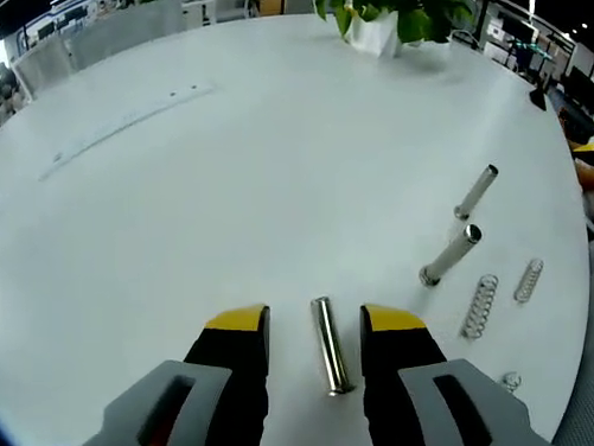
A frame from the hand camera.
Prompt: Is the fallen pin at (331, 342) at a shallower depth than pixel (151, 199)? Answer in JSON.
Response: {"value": true}

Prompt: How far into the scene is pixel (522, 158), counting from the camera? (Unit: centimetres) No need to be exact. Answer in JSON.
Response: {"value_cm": 28}

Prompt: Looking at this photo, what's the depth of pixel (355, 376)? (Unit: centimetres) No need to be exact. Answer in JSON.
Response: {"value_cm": 12}

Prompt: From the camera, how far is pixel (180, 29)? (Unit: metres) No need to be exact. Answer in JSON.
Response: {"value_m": 0.61}

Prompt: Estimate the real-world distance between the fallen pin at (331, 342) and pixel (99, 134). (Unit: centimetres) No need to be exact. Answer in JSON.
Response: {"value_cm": 36}

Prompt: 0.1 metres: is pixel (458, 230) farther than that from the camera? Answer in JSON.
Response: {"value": true}

